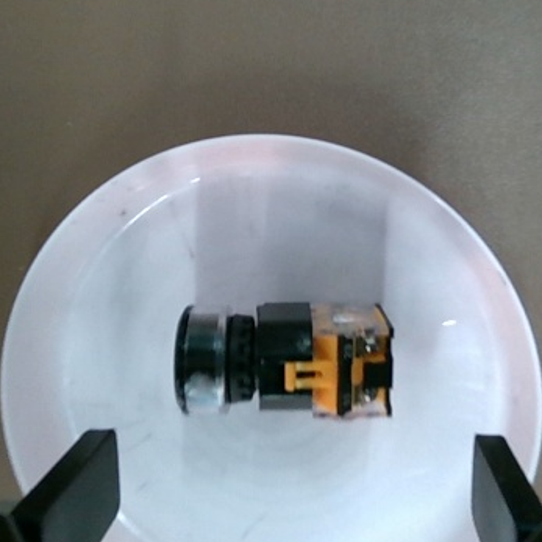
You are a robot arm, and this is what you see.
**the white plate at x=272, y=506 less than 4.3cm from the end effector fingertips
Answer yes or no.**
No.

